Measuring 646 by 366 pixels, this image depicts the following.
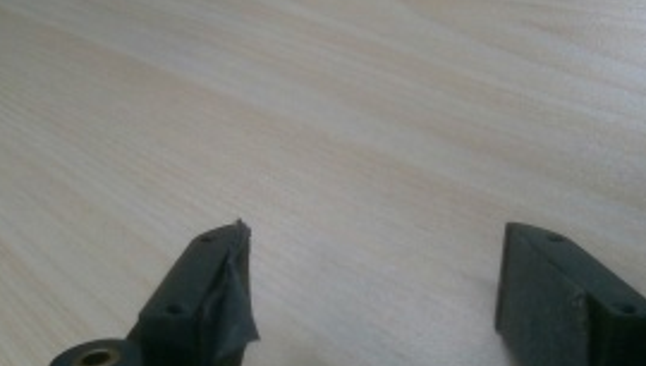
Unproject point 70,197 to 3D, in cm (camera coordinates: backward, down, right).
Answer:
(-16.2, 0.5, -7.8)

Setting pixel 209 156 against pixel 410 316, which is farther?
pixel 209 156

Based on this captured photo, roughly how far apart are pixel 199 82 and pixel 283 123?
4.2 centimetres

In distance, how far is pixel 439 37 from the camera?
0.160m

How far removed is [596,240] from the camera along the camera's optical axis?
10.8cm

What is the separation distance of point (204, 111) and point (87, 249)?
56 millimetres

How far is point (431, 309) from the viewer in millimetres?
108

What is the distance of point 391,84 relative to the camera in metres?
0.153

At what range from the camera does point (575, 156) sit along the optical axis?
121 mm

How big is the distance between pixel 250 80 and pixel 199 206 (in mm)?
51

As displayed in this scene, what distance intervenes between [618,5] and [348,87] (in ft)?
0.253

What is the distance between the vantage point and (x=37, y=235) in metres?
0.155

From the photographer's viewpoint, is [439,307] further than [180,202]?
No

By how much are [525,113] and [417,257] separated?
0.048 meters

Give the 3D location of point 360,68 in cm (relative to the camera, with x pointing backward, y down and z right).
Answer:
(-16.1, -3.5, 1.1)

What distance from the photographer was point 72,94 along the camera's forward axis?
0.198 metres

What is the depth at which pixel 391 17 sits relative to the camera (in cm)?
17.1

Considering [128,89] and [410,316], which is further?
[128,89]

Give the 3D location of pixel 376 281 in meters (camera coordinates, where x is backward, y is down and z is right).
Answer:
(-0.116, 0.022, 0.012)

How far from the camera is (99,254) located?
14.4cm

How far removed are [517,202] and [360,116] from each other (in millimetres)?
51
